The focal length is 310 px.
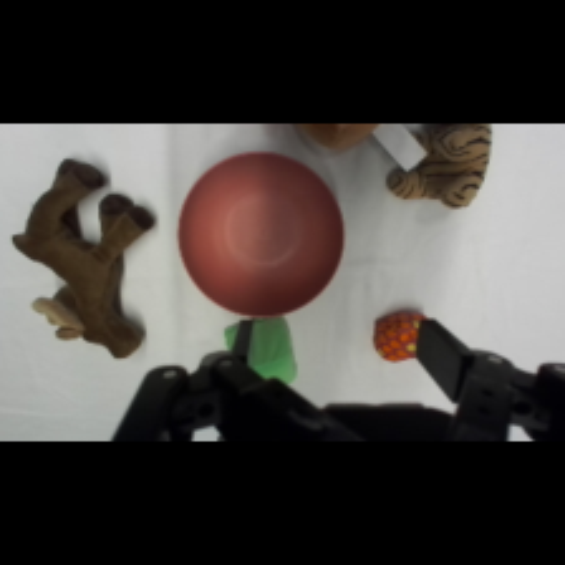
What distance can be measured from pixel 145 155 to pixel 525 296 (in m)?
0.512

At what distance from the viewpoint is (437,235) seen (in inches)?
14.97

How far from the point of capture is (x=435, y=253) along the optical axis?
1.269 ft

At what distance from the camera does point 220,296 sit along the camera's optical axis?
1.171ft

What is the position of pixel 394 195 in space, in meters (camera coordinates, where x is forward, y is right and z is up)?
(0.353, 0.128, 0.105)

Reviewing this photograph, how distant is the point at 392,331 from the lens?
0.376 m

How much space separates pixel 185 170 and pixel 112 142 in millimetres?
87

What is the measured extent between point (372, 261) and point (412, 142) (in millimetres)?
140

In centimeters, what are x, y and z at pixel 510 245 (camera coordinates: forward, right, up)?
(38.3, 28.6, 5.1)

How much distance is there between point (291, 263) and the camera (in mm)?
387

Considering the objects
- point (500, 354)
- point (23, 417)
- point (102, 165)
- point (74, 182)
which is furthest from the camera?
point (23, 417)

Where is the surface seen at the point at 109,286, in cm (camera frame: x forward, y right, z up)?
(36.9, -21.1, 0.0)

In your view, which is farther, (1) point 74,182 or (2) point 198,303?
(2) point 198,303

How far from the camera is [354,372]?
0.438m

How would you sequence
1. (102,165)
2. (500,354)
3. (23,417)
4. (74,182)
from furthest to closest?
(23,417) > (500,354) > (102,165) > (74,182)

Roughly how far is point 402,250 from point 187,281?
0.915 feet

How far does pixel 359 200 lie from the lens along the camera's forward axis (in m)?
0.369

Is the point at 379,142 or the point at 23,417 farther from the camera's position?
the point at 23,417

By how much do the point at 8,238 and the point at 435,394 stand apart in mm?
615

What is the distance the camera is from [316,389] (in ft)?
1.469

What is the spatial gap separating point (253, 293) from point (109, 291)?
17.5 cm

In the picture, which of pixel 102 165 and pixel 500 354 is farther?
pixel 500 354

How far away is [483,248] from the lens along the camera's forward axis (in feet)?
1.262
